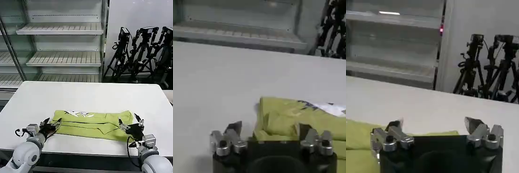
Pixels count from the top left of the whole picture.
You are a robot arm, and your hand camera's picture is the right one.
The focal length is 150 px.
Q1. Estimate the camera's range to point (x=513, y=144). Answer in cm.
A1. 37.7

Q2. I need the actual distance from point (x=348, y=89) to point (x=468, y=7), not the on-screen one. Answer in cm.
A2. 127.3

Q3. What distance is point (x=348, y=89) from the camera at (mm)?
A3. 571

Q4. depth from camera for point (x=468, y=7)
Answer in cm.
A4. 139.6

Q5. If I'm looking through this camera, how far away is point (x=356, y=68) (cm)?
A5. 114.8

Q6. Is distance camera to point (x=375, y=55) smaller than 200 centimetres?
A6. Yep.

